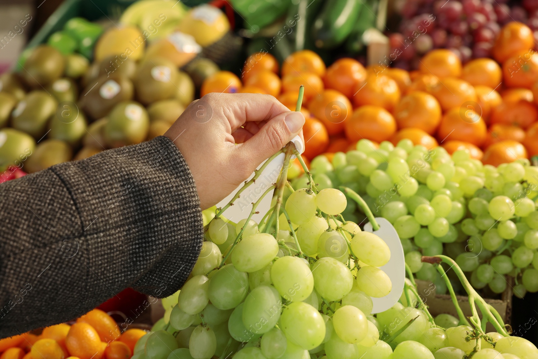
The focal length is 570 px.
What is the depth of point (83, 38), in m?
1.10
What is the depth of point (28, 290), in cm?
32.8
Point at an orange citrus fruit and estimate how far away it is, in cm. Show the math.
Location: (370, 124)
Edge pixels: (345, 126), (395, 122)
Span in the image = √((395 - 345)² + (126 - 122)²) = 50 px
Real span ≈ 6.5 cm
Distance from the camera = focal length × real span / span in the image = 570 × 6.5 / 50 = 74.1 cm
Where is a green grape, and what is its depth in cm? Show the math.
Location: (292, 278)
Edge pixels: (278, 258), (305, 298)
Span in the image = √((305 - 278)² + (298 - 258)²) = 48 px
Real span ≈ 2.8 cm
Distance from the camera = focal length × real span / span in the image = 570 × 2.8 / 48 = 33.2 cm
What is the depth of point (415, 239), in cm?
46.2
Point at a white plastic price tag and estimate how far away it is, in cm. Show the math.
Location: (390, 266)
Edge pixels: (386, 219), (391, 306)
Span in the image = √((391 - 386)² + (306 - 219)²) = 87 px
Real span ≈ 5.8 cm
Distance from the camera = focal length × real span / span in the image = 570 × 5.8 / 87 = 38.0 cm
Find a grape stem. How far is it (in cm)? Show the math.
Location: (472, 298)
Edge pixels: (433, 256), (504, 335)
Span in the image = √((504 - 433)² + (335 - 256)²) = 106 px
Real span ≈ 7.0 cm
Distance from the camera = focal length × real span / span in the image = 570 × 7.0 / 106 = 37.6 cm
